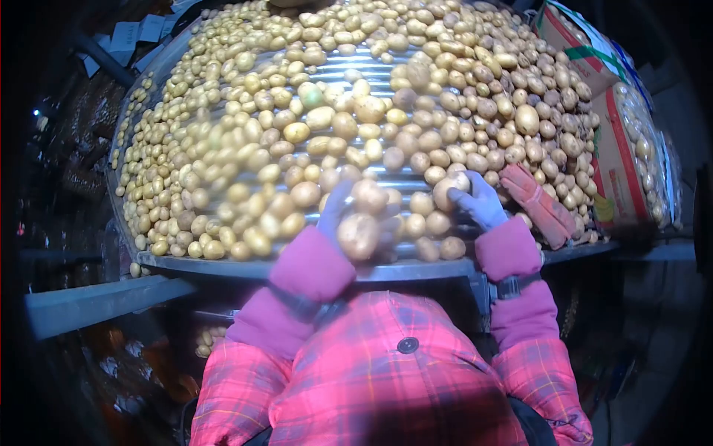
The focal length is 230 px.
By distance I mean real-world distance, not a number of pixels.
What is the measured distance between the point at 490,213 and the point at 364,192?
19.2cm

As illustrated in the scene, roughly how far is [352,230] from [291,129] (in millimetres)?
263

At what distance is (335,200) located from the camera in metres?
0.30

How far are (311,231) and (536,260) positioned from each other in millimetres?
332

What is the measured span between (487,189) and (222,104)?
631 millimetres

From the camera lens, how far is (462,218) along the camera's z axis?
426mm

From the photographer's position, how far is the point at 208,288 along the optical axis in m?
0.53

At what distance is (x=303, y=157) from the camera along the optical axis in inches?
16.61

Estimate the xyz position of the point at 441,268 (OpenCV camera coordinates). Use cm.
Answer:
(13.1, 7.9, 37.1)

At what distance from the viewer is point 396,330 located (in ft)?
0.66

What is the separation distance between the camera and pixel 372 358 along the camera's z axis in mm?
175

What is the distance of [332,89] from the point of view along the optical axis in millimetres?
424

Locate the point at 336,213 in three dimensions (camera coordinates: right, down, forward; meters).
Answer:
(-0.038, -0.011, 0.303)

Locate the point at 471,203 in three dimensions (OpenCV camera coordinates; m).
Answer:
(0.161, -0.028, 0.320)

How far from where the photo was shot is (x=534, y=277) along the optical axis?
0.26 meters

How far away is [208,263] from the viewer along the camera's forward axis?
37.3cm

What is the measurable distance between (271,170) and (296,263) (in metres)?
0.23
